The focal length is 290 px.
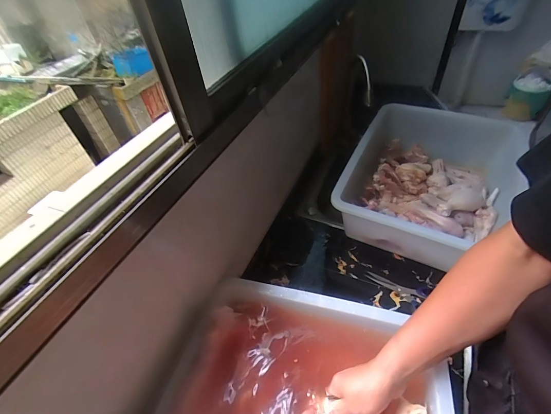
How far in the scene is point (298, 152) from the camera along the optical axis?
2.515 ft

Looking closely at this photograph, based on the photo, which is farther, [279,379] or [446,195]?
[446,195]

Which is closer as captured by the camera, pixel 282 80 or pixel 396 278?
pixel 282 80

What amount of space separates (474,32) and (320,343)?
58.33 inches

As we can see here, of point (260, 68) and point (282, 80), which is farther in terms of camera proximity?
point (282, 80)

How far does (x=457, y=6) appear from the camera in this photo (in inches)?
32.49

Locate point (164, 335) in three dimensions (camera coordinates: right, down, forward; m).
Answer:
(-0.161, 0.186, 0.420)

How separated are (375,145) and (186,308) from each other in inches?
24.77

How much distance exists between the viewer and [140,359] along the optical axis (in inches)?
15.39

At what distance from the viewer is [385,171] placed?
77.1 centimetres

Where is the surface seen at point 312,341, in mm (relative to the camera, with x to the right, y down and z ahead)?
(61, 223, 484)

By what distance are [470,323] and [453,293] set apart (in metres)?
0.036

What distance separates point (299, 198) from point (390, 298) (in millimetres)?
348

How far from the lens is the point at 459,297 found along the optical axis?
1.154 ft

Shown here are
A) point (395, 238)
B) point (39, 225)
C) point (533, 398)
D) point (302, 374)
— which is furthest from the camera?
point (395, 238)

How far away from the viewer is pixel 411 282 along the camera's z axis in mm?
649

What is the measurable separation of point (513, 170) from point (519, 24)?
1035 millimetres

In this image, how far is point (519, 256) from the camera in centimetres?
32.0

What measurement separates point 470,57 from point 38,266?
1694mm

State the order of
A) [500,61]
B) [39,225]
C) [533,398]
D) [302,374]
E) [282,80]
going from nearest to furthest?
[533,398]
[39,225]
[302,374]
[282,80]
[500,61]

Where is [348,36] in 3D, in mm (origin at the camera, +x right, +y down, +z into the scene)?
(188, -437, 744)

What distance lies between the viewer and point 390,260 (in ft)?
2.210

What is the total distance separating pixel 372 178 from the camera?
786mm
